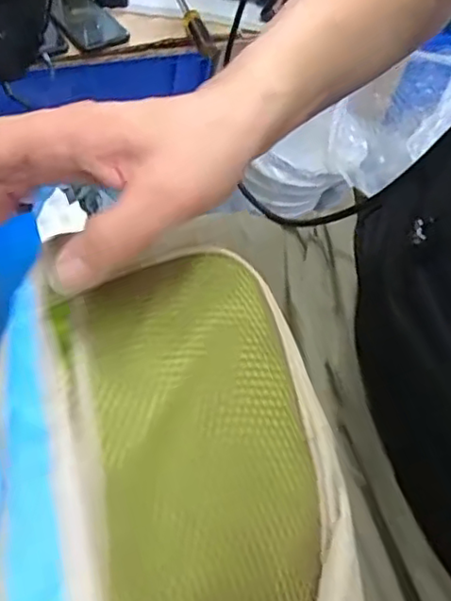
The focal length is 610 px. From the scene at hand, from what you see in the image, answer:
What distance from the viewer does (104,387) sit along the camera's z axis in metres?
0.265

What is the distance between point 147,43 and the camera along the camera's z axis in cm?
79.3

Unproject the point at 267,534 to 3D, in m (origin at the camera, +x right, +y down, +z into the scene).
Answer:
(0.014, 0.085, 0.271)

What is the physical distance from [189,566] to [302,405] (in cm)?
8.6

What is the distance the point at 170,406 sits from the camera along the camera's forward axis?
0.273m

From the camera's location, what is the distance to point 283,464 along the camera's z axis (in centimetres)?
28.5

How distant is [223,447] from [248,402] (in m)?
0.024

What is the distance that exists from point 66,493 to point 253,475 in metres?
0.079

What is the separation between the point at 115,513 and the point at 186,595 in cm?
3.6

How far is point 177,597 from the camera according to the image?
24.5 cm

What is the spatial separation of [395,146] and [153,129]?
0.869m

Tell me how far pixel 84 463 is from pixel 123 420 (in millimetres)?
25

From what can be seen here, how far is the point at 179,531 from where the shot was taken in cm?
25.4

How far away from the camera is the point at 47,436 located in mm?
242

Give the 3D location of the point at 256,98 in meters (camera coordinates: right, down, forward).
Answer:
(0.015, -0.098, 0.285)

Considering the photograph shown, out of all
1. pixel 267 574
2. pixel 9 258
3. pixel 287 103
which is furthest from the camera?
pixel 9 258

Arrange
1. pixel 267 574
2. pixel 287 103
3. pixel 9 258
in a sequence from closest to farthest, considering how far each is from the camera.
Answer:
1. pixel 267 574
2. pixel 287 103
3. pixel 9 258

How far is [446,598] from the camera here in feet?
1.152

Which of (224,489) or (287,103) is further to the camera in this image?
(287,103)

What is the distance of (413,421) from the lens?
393 millimetres

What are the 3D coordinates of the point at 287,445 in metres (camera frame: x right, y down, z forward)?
(0.024, 0.057, 0.289)

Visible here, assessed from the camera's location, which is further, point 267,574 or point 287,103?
point 287,103
